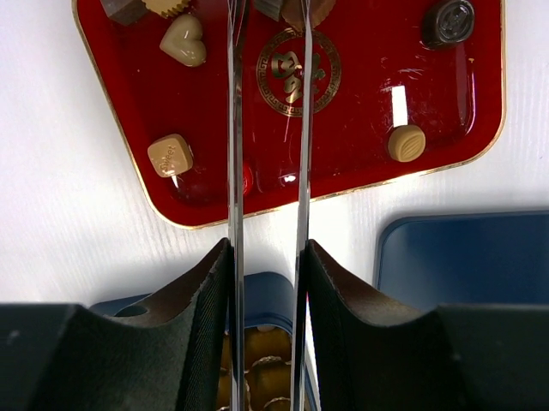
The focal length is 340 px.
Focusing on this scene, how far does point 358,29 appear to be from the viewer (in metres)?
0.21

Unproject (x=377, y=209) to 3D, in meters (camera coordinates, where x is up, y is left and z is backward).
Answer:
(-0.002, -0.077, -0.254)

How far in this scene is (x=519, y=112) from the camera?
0.754 feet

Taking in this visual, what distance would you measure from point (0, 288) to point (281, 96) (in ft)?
0.91

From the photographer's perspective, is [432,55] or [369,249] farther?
[369,249]

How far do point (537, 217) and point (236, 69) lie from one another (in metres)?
0.25

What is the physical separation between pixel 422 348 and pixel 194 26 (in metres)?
0.21

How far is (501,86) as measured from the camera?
0.20 meters

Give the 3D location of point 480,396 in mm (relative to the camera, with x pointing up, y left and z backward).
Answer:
(-17, -18, -30)

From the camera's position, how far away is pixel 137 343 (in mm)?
46

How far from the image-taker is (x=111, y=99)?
8.09 inches

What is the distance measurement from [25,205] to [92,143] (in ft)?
0.25

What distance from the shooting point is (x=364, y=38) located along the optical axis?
21.1cm

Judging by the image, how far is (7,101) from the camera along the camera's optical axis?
0.738ft

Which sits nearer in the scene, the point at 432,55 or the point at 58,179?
the point at 432,55

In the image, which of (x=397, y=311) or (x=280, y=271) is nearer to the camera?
(x=397, y=311)

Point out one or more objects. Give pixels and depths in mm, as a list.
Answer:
- glossy red tray (369, 51): 214 mm

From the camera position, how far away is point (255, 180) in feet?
0.79
